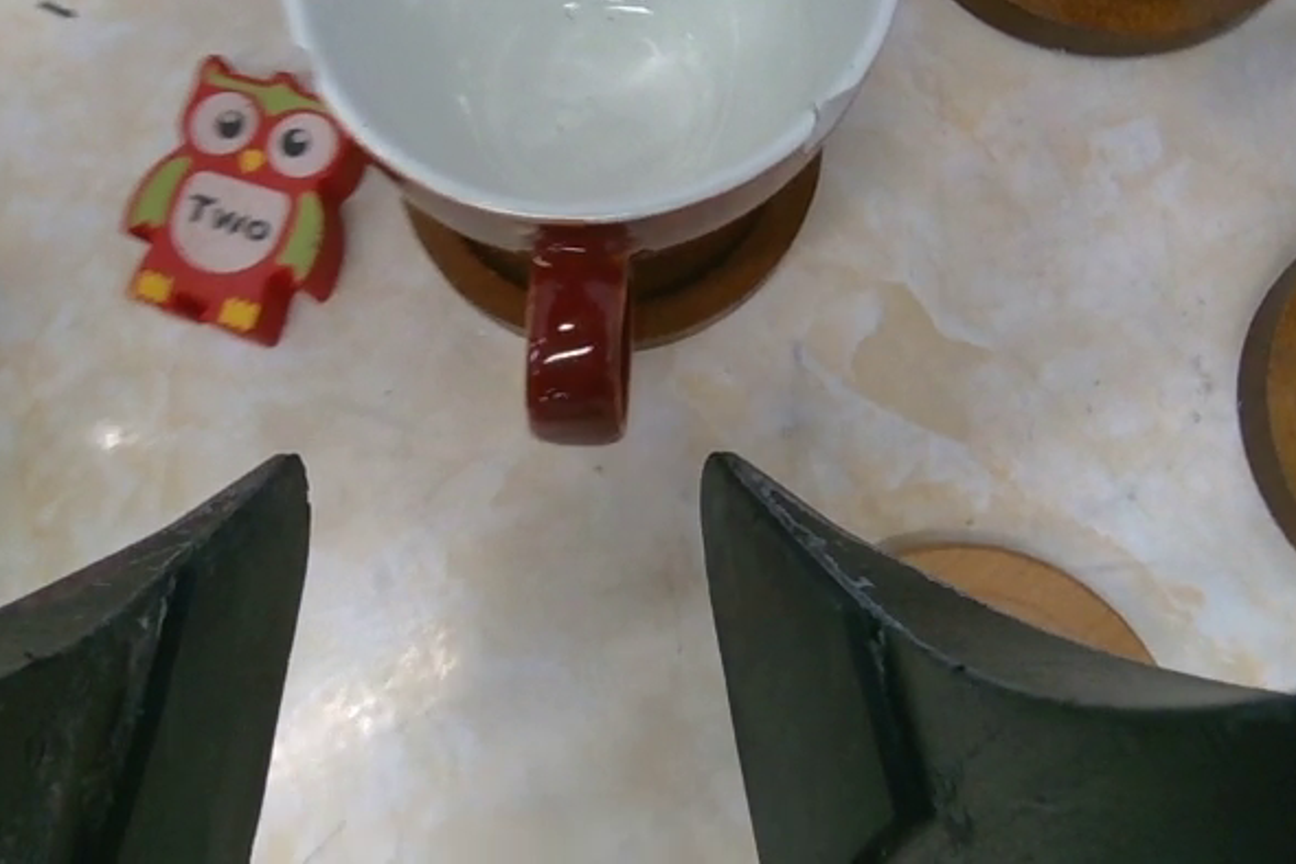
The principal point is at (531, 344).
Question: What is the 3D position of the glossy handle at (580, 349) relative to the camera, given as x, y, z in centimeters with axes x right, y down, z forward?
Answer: [0.8, 0.1, 15.9]

